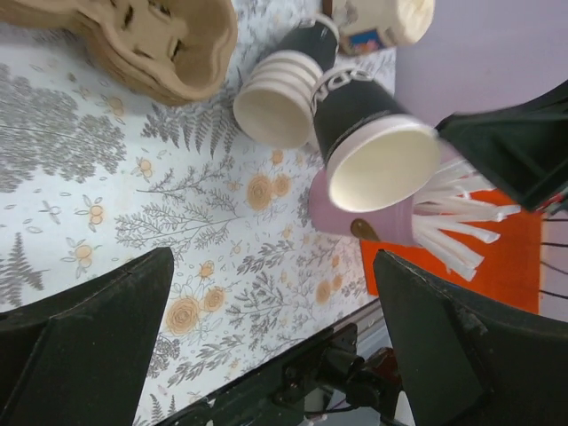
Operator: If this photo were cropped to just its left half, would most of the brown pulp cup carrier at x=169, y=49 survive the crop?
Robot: Yes
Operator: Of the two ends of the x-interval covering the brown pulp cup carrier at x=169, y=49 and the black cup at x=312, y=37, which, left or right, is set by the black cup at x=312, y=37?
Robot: Right
